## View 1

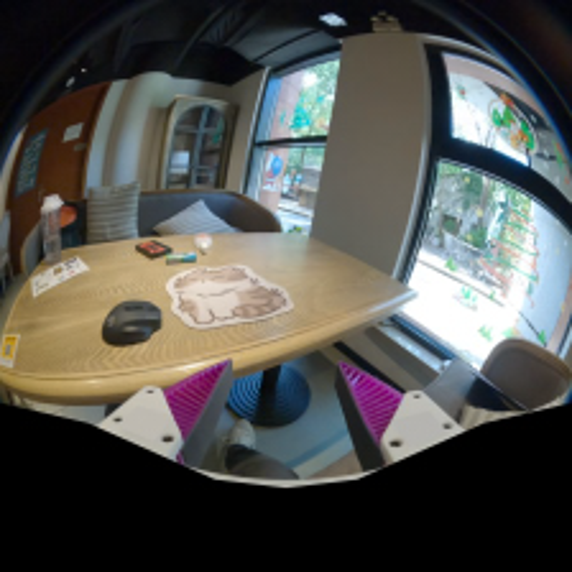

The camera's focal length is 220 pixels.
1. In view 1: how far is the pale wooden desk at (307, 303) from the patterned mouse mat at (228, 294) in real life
0.171 m
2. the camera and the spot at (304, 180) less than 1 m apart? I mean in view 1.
No
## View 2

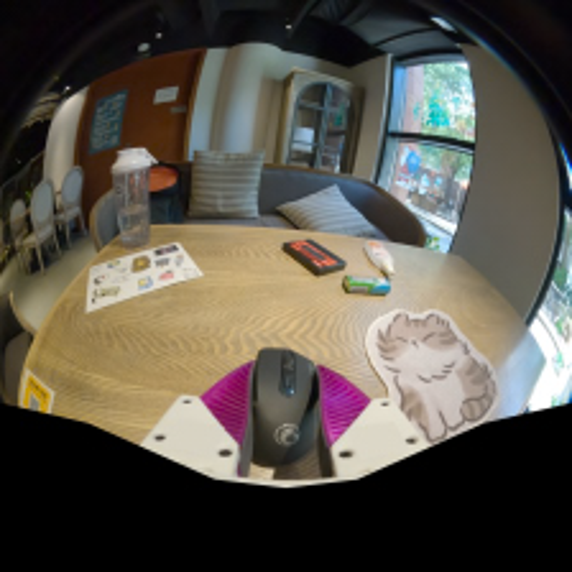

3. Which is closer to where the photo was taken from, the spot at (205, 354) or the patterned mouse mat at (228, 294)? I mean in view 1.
The spot at (205, 354)
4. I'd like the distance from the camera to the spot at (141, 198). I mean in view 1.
1.254 m
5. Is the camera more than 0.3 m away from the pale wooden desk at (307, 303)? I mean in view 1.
Yes
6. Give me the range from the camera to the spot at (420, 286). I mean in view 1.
1.153 m
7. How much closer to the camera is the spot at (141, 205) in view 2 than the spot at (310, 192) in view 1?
1.374 m
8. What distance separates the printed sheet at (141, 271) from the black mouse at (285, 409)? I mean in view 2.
0.364 m
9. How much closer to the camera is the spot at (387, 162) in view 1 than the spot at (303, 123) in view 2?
0.850 m
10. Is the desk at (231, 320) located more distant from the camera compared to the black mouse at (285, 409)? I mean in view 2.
Yes
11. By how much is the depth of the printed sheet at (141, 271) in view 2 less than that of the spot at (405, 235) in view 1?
0.704 m
